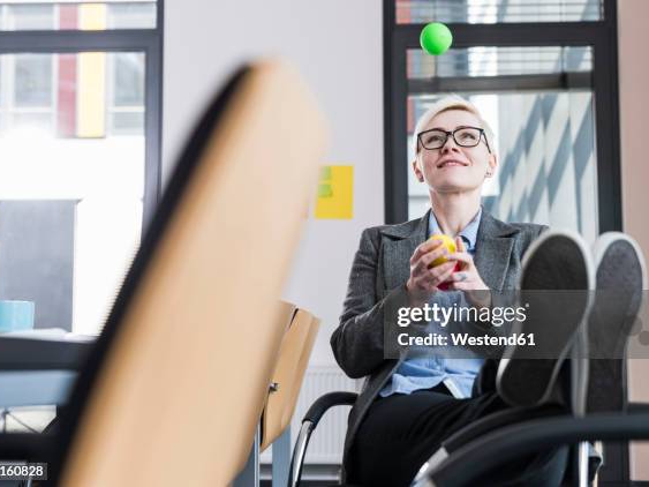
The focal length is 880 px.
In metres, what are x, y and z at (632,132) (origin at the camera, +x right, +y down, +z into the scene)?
(1.48, -0.54, 4.23)

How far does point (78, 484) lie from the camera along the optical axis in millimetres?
440

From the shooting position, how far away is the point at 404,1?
14.3 ft

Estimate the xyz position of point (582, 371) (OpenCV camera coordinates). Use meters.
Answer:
(0.24, 0.12, 0.82)

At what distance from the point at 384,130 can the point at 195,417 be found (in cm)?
383

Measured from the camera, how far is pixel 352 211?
4204 mm

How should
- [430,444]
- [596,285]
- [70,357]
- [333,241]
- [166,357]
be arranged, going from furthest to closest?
[333,241]
[430,444]
[70,357]
[596,285]
[166,357]

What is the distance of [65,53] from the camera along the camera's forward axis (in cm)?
441

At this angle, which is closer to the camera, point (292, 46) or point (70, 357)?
point (70, 357)

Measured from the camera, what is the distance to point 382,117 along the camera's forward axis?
14.0ft

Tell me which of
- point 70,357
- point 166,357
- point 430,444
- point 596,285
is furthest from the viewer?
point 430,444

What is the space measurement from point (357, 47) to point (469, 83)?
0.58 meters

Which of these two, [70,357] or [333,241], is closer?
[70,357]

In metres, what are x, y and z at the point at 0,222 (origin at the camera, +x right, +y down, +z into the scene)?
(-1.61, -0.11, 4.35)

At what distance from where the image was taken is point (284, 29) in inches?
170

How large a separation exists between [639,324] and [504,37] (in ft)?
11.8

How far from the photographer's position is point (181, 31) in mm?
4321

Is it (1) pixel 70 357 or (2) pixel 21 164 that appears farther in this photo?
(2) pixel 21 164

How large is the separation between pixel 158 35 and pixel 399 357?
127 inches

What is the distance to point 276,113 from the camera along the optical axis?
1.63 ft

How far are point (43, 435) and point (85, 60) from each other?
11.6 feet

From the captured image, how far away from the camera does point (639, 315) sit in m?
0.86

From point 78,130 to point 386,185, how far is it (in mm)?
1565
